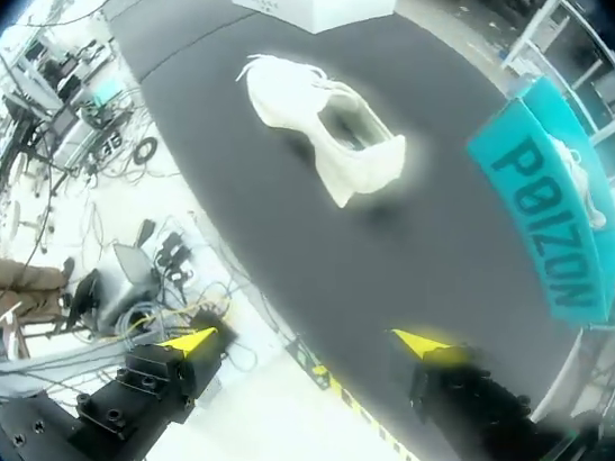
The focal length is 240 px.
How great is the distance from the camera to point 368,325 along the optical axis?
28.0 centimetres

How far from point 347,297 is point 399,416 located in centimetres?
21.0

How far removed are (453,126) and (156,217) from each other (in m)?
1.322

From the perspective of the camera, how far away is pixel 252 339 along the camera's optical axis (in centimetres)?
88.8

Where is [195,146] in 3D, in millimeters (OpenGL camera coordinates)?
(-179, 137, -334)

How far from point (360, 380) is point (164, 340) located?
93.8 cm

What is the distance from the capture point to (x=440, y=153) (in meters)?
0.327

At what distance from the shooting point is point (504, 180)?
28.5 cm

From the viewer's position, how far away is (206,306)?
2.932 feet

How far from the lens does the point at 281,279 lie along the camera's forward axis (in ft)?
0.963

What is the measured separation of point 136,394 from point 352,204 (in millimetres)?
300

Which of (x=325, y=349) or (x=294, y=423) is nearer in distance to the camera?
(x=325, y=349)

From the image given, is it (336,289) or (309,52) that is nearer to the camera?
(336,289)

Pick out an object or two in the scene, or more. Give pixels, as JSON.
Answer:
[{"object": "sneaker", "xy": [326, 127]}]

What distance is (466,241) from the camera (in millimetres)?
299

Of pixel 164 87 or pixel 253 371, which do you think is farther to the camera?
pixel 253 371

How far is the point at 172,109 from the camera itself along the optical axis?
35.5 cm

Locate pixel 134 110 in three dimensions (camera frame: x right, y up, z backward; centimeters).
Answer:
(-129.5, 93.7, -126.9)
